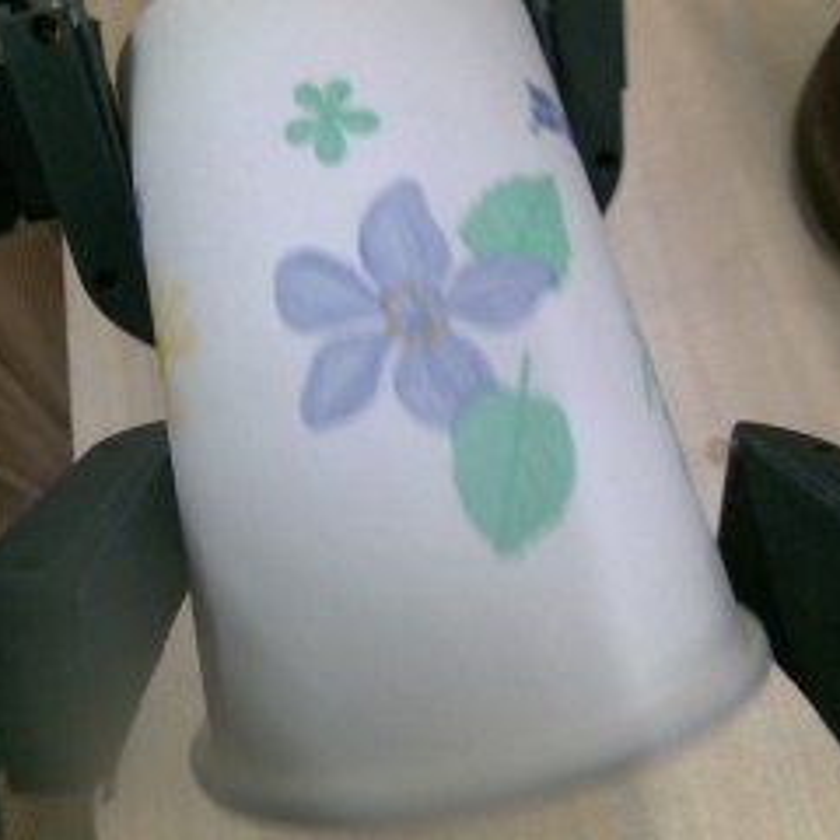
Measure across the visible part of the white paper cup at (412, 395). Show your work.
Real span ≈ 5.0 cm
Opposite edges: (174, 419), (651, 372)
Span in the image = sqrt((651 - 174)^2 + (419 - 372)^2) = 479 px
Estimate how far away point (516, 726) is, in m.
0.068
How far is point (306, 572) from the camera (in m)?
0.072
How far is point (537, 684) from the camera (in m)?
0.068
